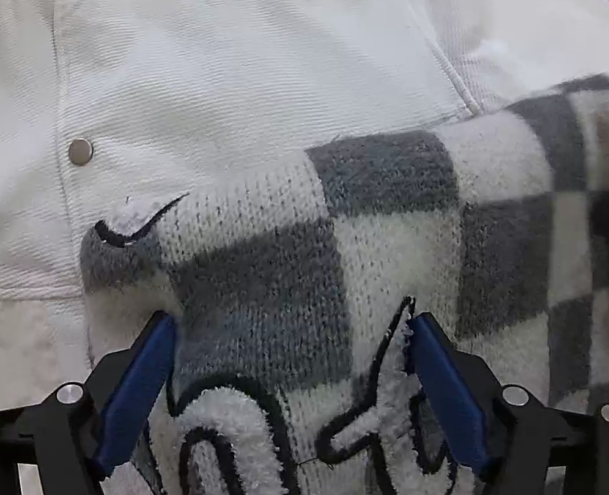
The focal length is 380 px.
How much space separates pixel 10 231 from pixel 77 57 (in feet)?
0.35

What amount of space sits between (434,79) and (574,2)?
0.858 ft

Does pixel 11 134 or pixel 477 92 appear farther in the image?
pixel 477 92

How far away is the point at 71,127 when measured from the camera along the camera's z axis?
168 millimetres

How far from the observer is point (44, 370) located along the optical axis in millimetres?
157

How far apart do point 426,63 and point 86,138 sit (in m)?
0.20

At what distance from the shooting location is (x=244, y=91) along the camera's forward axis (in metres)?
0.18

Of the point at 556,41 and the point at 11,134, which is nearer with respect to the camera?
the point at 11,134

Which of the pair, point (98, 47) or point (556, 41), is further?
point (556, 41)

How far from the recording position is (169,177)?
0.17 metres

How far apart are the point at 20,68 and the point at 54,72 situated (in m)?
0.03

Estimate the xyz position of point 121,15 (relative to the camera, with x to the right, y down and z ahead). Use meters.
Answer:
(-0.110, -0.138, 0.174)

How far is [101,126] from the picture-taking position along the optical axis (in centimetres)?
17.1

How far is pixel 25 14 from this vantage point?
157mm

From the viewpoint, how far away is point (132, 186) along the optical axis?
0.559ft

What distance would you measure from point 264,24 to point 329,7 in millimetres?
45

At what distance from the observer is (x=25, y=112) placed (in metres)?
0.17

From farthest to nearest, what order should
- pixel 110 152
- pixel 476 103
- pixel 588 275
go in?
pixel 476 103, pixel 110 152, pixel 588 275

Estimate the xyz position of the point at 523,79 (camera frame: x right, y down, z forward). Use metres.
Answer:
(0.160, -0.118, 0.218)

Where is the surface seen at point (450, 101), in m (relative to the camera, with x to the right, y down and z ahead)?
(0.089, -0.087, 0.202)

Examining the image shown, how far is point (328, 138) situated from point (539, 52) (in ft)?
0.68

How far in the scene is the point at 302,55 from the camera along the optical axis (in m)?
0.19

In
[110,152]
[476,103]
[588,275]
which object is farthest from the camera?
[476,103]
